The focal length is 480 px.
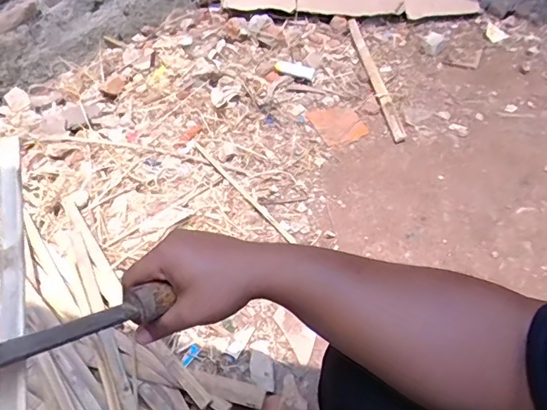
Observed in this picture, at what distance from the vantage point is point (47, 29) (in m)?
1.434

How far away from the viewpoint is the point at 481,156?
1.157 metres

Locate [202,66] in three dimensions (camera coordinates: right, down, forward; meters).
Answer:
(-0.216, -0.422, 1.456)

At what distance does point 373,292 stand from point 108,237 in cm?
81.9

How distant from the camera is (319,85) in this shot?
4.579 feet

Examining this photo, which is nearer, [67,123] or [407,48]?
[67,123]

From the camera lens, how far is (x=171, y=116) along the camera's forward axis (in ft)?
4.317

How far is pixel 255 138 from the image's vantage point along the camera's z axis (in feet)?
4.130

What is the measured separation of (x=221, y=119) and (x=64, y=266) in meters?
0.546

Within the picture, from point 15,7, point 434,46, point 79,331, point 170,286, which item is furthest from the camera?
point 434,46

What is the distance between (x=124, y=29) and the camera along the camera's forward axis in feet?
5.314

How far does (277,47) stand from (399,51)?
0.396 m

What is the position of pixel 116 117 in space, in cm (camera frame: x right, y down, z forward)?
(-43.9, -24.4, 133.8)

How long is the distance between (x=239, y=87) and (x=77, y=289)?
68.8cm

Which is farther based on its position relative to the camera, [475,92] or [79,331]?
[475,92]

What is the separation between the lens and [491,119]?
1.273 meters

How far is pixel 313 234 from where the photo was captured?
107.1cm

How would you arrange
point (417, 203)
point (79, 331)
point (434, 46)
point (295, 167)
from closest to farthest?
point (79, 331) → point (417, 203) → point (295, 167) → point (434, 46)

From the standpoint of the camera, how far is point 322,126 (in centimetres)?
129.8

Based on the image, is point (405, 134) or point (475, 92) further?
point (475, 92)

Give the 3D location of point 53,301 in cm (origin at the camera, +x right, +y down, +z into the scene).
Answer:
(-44.5, 19.5, 97.2)

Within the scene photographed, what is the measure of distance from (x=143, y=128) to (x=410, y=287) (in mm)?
1057

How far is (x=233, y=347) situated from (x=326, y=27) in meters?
1.161
